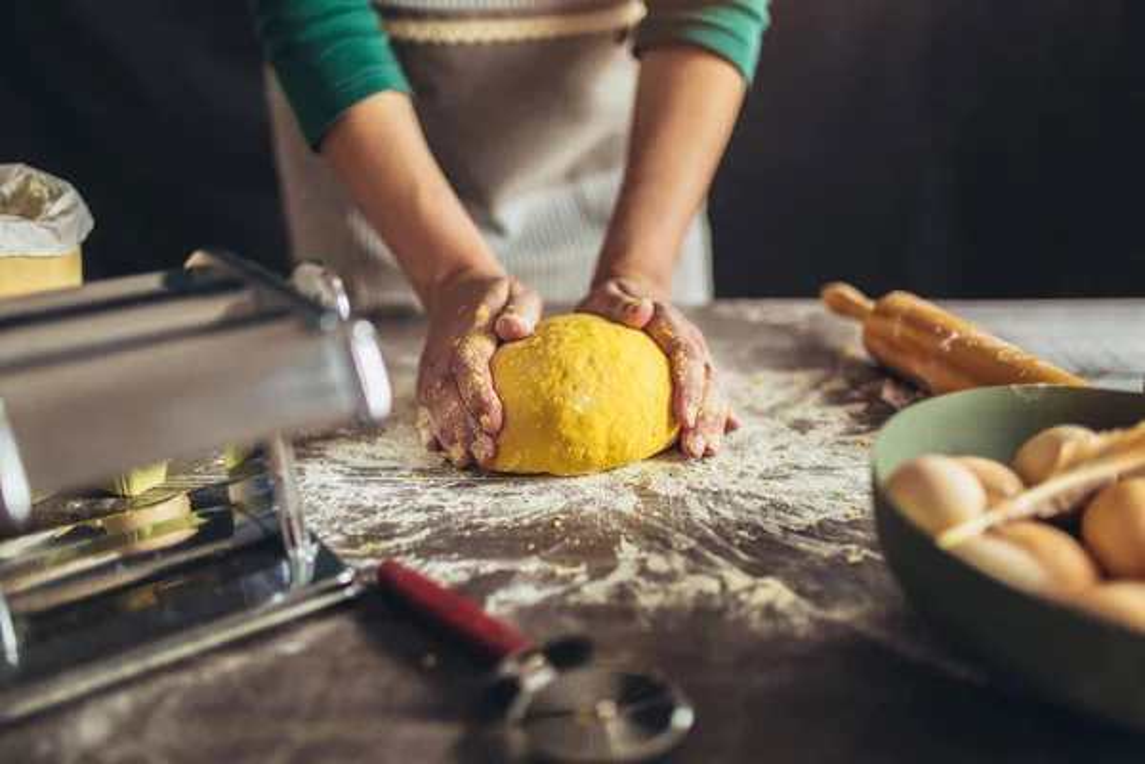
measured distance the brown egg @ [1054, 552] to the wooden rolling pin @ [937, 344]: 37.6 cm
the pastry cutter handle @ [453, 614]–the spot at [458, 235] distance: 42.6 cm
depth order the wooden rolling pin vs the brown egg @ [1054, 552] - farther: The wooden rolling pin
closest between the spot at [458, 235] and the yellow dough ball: The yellow dough ball
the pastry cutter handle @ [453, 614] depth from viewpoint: 80.6 cm
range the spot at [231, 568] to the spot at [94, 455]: 17.2 cm
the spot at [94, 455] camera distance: 71.8 cm
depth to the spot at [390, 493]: 98.4 cm
